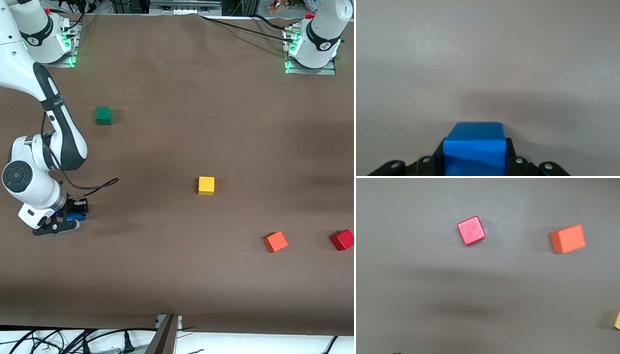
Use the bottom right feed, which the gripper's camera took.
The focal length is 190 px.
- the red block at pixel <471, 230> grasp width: 5 centimeters
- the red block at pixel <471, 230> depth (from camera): 39 centimeters
